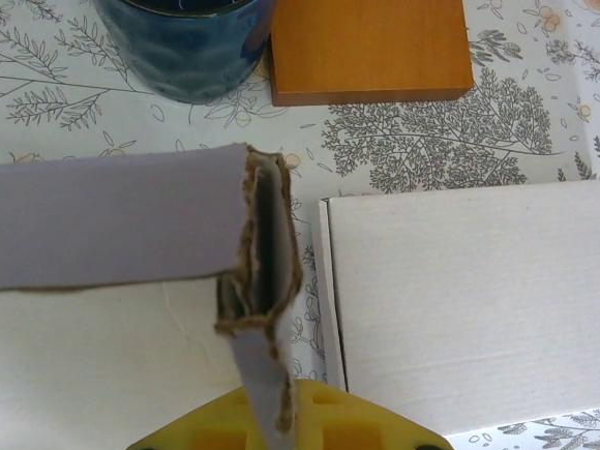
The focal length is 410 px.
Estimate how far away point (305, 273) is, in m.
0.234
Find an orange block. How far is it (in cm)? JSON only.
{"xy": [366, 48], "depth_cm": 23.1}
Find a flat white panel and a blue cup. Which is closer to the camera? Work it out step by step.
Flat white panel: at (465, 301), depth ≈ 21.3 cm
Blue cup: at (181, 41), depth ≈ 16.1 cm
Comparison: 16.1 < 21.3
Closer to the camera: blue cup
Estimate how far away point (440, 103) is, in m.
0.255
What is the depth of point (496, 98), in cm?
26.2
